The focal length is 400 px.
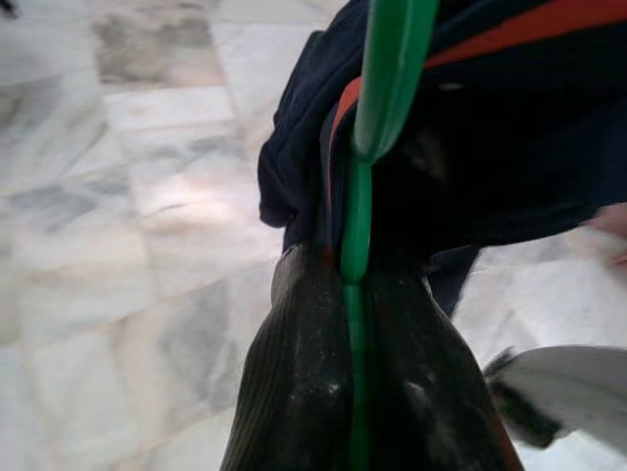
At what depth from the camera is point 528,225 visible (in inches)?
3.53

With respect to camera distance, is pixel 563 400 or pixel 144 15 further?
pixel 144 15

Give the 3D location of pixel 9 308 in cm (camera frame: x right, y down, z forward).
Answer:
(-62.1, 14.5, 78.9)

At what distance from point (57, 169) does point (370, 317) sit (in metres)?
1.014

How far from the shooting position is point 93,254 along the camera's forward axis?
0.825 meters

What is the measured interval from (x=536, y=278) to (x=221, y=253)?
68.3cm

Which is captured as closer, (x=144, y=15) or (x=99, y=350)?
(x=99, y=350)

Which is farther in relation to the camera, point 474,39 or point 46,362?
point 46,362

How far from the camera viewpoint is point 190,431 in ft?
2.383

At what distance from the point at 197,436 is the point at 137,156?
0.608 metres

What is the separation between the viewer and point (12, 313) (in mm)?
787

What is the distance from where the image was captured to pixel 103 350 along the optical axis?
2.533 ft

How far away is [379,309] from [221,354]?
773mm

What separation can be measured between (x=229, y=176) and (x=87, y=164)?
1.048ft

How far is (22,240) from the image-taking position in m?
0.825

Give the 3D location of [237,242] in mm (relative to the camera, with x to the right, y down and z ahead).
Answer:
(-173, 14, 854)

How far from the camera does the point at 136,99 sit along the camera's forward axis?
0.950 m

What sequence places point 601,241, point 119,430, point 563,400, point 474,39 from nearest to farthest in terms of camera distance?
point 474,39 → point 563,400 → point 119,430 → point 601,241

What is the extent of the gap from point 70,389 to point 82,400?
1.41 inches

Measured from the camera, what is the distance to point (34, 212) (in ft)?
2.764

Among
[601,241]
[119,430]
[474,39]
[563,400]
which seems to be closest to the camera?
[474,39]

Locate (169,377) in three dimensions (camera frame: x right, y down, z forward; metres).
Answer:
(-0.285, 0.272, 0.759)

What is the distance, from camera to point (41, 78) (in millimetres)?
951
